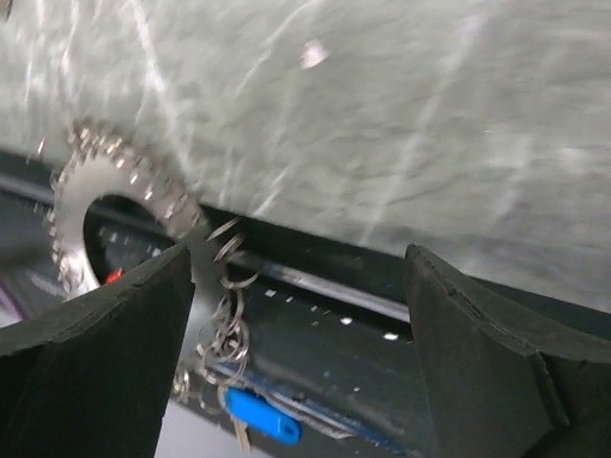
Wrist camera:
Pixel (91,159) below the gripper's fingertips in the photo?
no
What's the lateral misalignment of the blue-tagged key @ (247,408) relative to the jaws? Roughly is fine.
left: 3 centimetres
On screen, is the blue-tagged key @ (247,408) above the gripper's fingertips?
no
